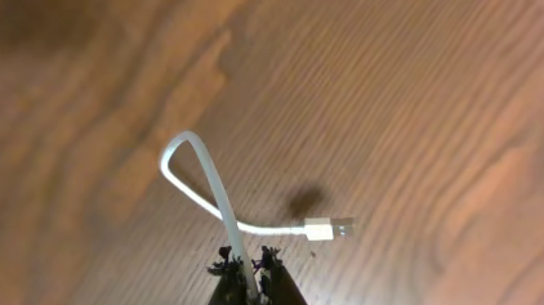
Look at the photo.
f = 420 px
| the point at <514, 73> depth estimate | 11 in |
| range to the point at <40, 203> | 8 in |
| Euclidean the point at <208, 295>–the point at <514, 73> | 10 in |
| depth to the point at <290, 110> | 9 in |
